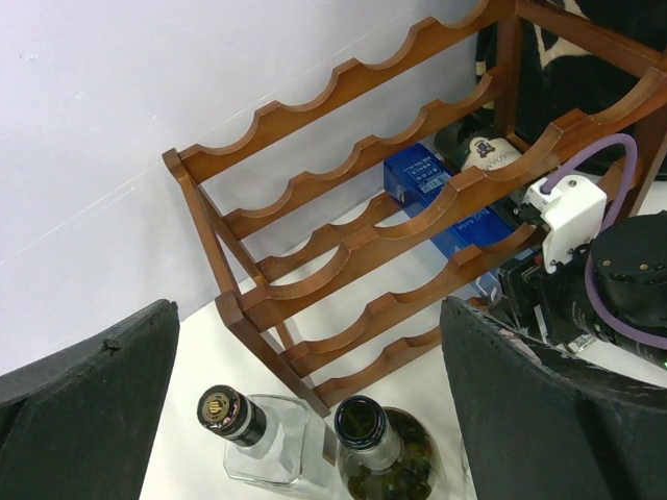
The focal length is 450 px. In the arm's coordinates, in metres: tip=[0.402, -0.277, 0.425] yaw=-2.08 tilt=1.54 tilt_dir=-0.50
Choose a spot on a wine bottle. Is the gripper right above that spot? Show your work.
Wine bottle: at (388, 453)
Spot straight below the gripper: (374, 417)
Error right in the image ≈ 0.000 m
Error up in the image ≈ -0.009 m
Image right, in the arm's axes = (cos(yaw), sin(yaw)) = (cos(-2.08), sin(-2.08)) = (-0.487, -0.873)
Image up, in the arm's axes = (-sin(yaw), cos(yaw)) = (0.873, -0.487)
Move = error right × image right + error up × image up = 0.000 × (-0.487, -0.873) + (-0.009) × (0.873, -0.487) = (-0.008, 0.004) m
New position = tip + move = (0.402, -0.277) + (-0.008, 0.004) = (0.394, -0.273) m
Length of the move = √((-0.008)² + 0.004²) = 0.009 m
Lined up (within 0.02 m)? 0.009 < 0.02, so yes
